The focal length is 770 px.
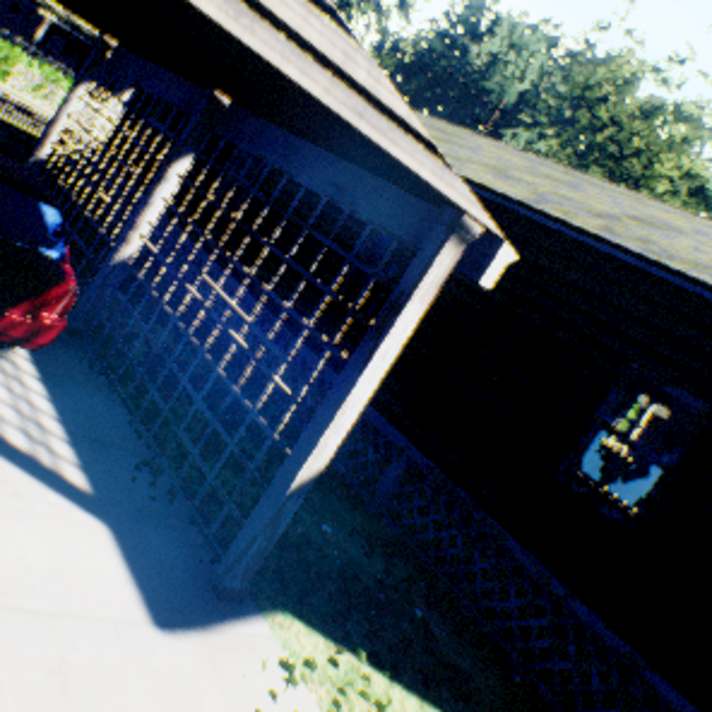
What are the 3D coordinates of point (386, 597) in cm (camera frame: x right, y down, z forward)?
(28, 247, 852)

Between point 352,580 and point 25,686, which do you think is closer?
point 25,686

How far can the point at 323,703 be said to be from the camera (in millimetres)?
6188

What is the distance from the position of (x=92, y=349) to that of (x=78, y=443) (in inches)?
97.5

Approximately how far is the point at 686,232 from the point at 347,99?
8.05 m

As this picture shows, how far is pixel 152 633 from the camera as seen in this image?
5598 millimetres

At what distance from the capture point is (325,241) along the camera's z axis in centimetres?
725

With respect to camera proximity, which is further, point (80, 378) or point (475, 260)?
point (80, 378)

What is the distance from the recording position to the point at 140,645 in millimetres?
5404

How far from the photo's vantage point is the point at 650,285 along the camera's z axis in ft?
30.3

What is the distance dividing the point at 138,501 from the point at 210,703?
89.2 inches

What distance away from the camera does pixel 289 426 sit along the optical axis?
12240mm

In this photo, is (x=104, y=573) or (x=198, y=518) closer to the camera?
(x=104, y=573)

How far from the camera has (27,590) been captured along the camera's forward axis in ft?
16.9

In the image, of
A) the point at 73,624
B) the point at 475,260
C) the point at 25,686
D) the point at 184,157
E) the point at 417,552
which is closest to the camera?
the point at 25,686

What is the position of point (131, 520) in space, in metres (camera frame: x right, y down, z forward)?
(-1.96, 1.38, 6.75)

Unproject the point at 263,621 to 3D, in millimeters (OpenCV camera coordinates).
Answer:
(-795, 2146, 6659)

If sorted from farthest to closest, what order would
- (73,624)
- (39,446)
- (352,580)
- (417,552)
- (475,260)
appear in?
1. (417,552)
2. (352,580)
3. (39,446)
4. (475,260)
5. (73,624)

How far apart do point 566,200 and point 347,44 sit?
6.65 metres

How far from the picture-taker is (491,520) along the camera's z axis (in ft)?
31.6

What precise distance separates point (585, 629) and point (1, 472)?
616cm

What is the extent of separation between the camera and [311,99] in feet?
15.6

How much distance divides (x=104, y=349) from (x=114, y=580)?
496 cm
